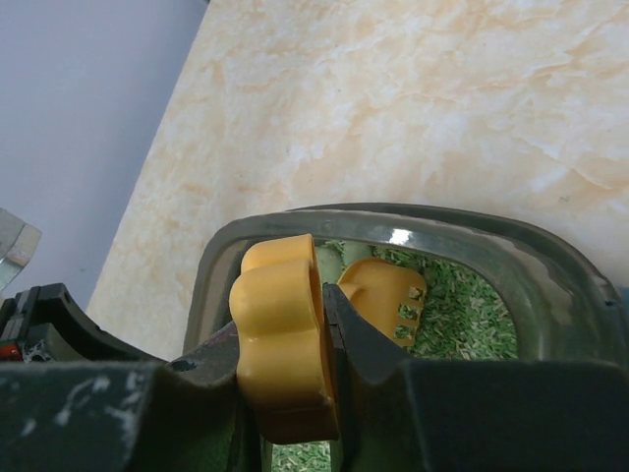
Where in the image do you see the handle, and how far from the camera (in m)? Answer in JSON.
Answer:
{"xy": [280, 335], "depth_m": 0.079}

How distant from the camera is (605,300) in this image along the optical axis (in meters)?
0.168

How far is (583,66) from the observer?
10.24 inches

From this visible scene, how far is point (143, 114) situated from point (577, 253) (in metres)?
0.640

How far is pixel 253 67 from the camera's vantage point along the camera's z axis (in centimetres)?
48.6

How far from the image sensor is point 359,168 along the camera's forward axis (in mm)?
347

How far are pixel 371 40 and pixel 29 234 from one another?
335 millimetres

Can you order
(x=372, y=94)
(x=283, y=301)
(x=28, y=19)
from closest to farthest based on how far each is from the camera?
(x=283, y=301) → (x=372, y=94) → (x=28, y=19)

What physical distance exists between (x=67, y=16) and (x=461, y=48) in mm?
532

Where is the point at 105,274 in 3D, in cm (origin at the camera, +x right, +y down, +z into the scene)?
(-31.0, 5.3, 56.7)

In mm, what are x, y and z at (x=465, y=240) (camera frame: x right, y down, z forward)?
(63, 1, 160)

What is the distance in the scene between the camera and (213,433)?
0.055 meters

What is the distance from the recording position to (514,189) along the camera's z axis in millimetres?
265

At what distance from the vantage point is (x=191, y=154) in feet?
1.690

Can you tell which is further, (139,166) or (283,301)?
(139,166)

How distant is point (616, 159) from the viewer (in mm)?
235

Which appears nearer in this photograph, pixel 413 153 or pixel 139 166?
pixel 413 153

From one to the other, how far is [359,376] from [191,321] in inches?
8.77
